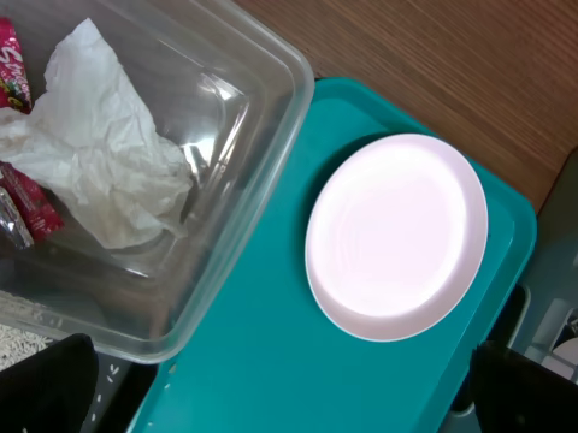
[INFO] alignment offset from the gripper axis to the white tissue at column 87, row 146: left by 12.2 centimeters; up by 0.6 centimeters
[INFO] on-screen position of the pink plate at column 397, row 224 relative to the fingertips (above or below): above
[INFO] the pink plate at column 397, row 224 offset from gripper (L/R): right by 10.3 centimeters
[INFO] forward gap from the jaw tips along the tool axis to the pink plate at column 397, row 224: 24.8 centimeters
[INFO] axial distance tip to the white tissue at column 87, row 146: 16.5 centimeters
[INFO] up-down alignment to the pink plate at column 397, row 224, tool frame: down by 9.0 centimeters
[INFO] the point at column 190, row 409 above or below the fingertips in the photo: below
